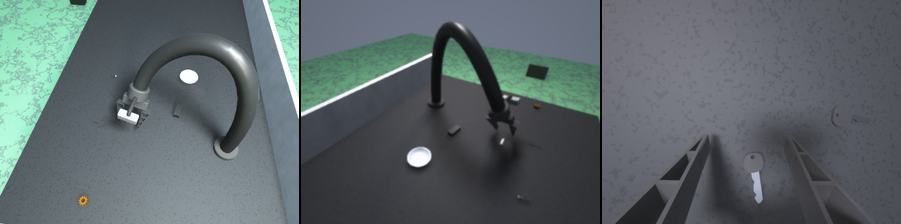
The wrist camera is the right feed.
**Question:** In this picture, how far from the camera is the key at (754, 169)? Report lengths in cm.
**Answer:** 13 centimeters

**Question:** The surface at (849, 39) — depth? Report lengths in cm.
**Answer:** 16 centimeters

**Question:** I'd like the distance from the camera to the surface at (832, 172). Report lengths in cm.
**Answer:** 15 centimeters

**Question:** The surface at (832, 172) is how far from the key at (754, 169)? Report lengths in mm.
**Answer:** 94 millimeters

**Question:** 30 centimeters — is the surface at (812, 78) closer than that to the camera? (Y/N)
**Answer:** Y

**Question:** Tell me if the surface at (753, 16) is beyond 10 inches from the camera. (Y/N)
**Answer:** N

